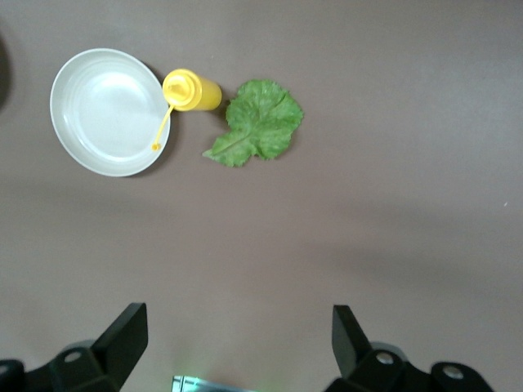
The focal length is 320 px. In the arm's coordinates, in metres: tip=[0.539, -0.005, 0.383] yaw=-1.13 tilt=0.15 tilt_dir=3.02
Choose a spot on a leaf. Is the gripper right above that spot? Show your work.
Leaf: at (264, 116)
Spot straight below the gripper: (272, 179)
Gap right in the image ≈ -0.012 m
Gap up in the image ≈ 0.103 m
Image right, in the arm's axes = (cos(yaw), sin(yaw)) = (cos(-1.13), sin(-1.13)) = (0.427, -0.904)
Image up, in the arm's axes = (-sin(yaw), cos(yaw)) = (0.904, 0.427)
Move = gap right · image right + gap up · image up = -0.012 · (0.427, -0.904) + 0.103 · (0.904, 0.427) = (0.088, 0.055) m
Goal = tip + move = (0.539, -0.005) + (0.088, 0.055) = (0.627, 0.050) m
Distance to move = √(0.088² + 0.055²) = 0.104 m
Lined up (within 0.02 m)? 0.104 ≥ 0.02, so no
